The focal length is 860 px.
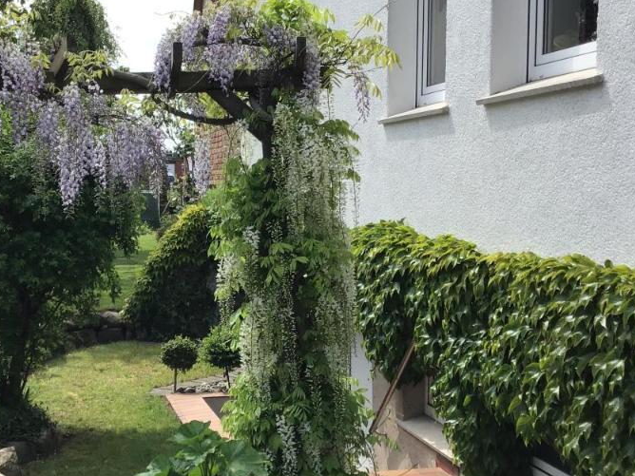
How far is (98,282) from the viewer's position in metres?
9.01

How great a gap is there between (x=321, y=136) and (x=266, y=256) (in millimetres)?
697

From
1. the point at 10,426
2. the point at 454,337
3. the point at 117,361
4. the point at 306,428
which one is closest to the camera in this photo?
the point at 306,428

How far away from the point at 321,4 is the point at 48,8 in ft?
51.6

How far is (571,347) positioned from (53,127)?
3.02 m

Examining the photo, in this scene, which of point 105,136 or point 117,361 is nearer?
point 105,136

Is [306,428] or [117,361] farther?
[117,361]

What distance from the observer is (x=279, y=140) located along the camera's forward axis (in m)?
4.47

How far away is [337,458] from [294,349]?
24.9 inches

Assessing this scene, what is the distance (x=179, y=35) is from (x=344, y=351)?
1.91 meters

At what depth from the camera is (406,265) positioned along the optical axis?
239 inches

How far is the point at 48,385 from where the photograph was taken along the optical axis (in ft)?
35.9

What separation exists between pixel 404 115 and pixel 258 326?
9.21 ft

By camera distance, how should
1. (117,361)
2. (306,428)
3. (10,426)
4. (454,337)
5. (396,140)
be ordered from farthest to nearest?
(117,361) → (10,426) → (396,140) → (454,337) → (306,428)

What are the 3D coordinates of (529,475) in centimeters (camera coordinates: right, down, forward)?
(133, 150, 556)

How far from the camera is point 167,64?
453cm

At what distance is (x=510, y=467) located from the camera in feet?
18.1

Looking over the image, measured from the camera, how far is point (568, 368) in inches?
169

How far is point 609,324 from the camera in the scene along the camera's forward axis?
4.03 m

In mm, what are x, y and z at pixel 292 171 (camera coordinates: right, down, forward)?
(-133, -343, 4453)

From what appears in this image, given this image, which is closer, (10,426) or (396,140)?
(396,140)

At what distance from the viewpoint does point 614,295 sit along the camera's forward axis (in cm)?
406

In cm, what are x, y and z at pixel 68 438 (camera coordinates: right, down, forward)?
(-263, 213, 884)
